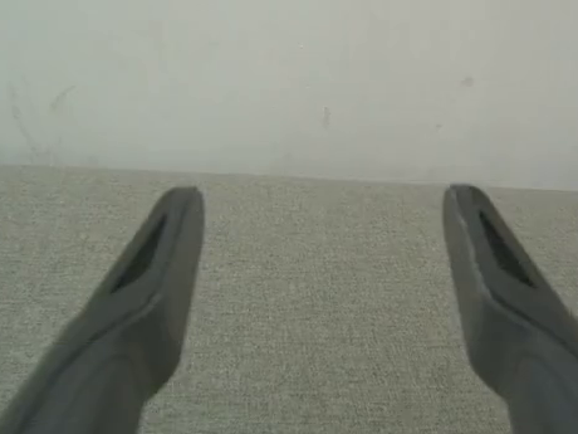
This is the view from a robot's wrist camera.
the surface at 473,267 depth (from camera) (m)	0.09
camera-to-surface at 572,108 distance (m)	0.56
the surface at 312,150 distance from viewpoint (m)	0.58
depth at the surface at 132,271 (m)	0.09
the surface at 108,214 depth from viewpoint (m)	0.38
